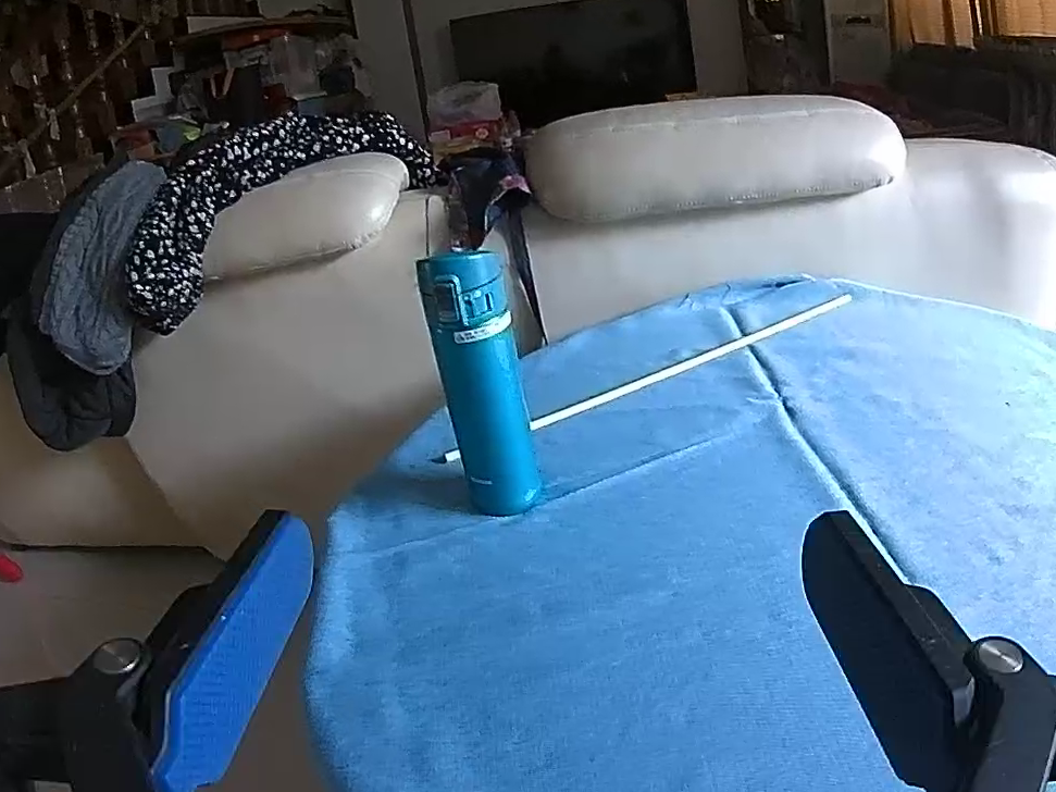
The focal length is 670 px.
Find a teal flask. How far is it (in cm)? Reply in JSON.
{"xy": [482, 383], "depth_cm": 50.2}
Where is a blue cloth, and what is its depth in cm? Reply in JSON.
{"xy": [935, 515], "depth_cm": 45.3}
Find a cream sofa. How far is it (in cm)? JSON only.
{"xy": [718, 199], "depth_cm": 83.2}
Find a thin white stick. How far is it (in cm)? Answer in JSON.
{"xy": [685, 363], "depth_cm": 73.7}
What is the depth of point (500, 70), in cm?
439.4
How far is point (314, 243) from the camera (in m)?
0.871
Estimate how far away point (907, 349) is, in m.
0.694
